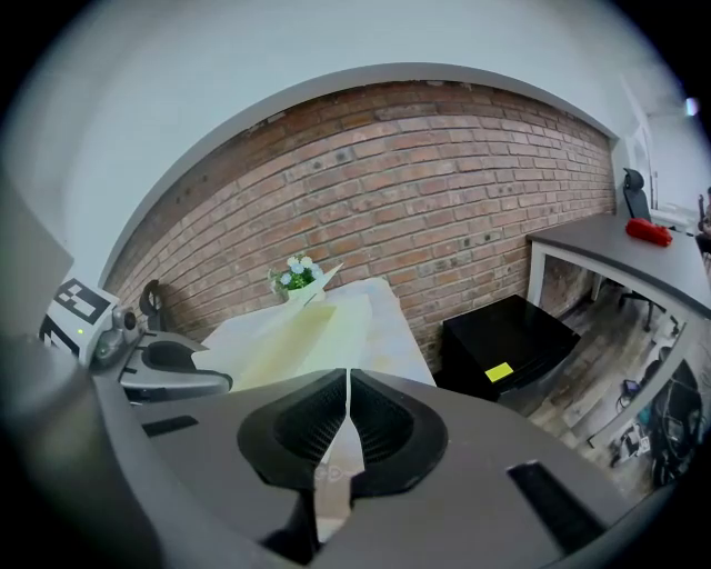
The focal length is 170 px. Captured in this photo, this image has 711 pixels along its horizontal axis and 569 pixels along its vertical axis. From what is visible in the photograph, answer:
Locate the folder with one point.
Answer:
[300,335]

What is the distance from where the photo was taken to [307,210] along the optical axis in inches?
21.40

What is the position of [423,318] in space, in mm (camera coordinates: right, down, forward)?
(305, 141, 690)

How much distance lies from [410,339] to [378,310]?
0.138 m

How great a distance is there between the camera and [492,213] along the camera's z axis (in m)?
0.534

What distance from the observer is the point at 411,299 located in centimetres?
65.9

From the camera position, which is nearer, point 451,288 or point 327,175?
point 327,175

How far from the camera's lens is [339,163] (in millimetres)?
488

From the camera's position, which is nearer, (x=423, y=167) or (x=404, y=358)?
(x=404, y=358)

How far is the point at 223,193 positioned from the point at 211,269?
329 millimetres

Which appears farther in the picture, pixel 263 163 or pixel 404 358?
pixel 263 163

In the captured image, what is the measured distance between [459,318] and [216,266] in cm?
109.1

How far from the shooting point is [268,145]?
452mm

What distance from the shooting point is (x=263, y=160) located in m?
0.473

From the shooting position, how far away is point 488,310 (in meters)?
0.628

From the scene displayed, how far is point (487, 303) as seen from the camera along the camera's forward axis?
0.666 metres

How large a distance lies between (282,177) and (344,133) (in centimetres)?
26.0

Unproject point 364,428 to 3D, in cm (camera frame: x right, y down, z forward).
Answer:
(0.7, 8.5, 8.3)
